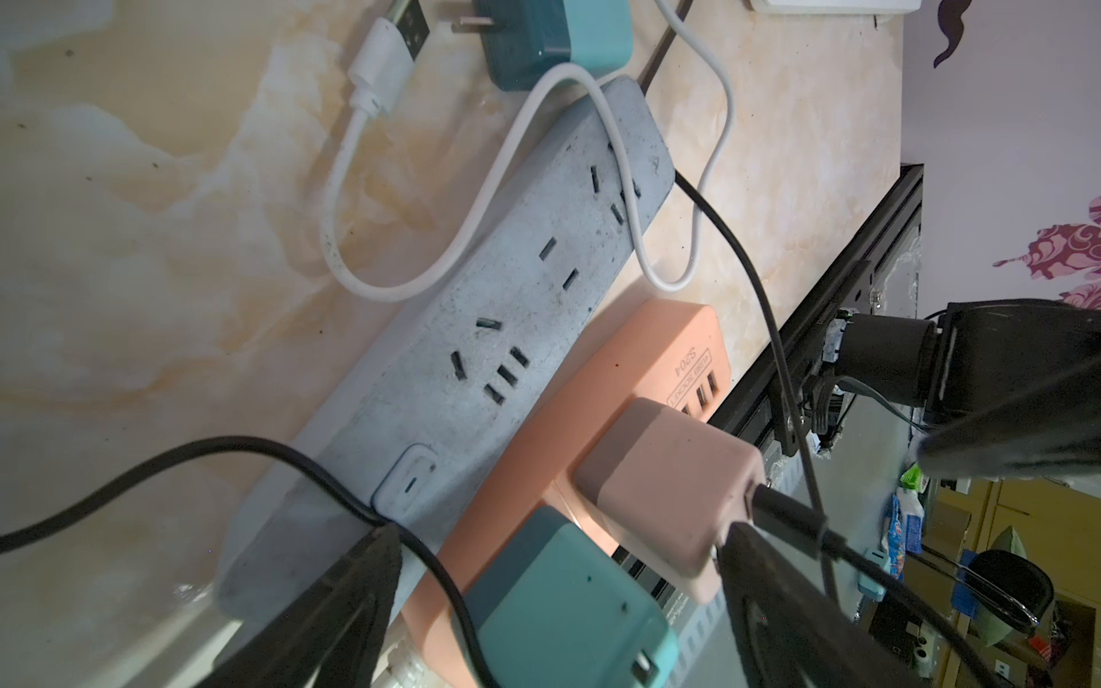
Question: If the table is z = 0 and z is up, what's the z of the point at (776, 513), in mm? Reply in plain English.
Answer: Relative to the table, the height of the point at (776, 513) is 83 mm.

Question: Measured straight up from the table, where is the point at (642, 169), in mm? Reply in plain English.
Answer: Measured up from the table, the point at (642, 169) is at 25 mm.

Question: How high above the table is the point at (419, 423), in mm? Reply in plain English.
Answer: Relative to the table, the height of the point at (419, 423) is 26 mm.

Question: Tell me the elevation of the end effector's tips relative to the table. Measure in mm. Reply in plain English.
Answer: The tool tip's height over the table is 51 mm.

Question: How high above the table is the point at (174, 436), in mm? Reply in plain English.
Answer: Relative to the table, the height of the point at (174, 436) is 0 mm.

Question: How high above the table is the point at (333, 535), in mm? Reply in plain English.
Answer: Measured up from the table, the point at (333, 535) is at 26 mm.

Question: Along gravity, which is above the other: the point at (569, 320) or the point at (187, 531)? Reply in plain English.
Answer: Of the point at (569, 320) and the point at (187, 531), the point at (569, 320) is higher.

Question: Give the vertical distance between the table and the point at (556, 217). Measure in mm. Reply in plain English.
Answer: Relative to the table, the height of the point at (556, 217) is 26 mm.

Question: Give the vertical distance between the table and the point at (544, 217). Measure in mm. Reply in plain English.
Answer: Relative to the table, the height of the point at (544, 217) is 26 mm.

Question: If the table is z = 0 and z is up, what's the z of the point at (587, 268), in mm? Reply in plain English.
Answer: Relative to the table, the height of the point at (587, 268) is 26 mm.

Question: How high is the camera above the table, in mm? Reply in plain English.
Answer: The camera is 119 mm above the table.

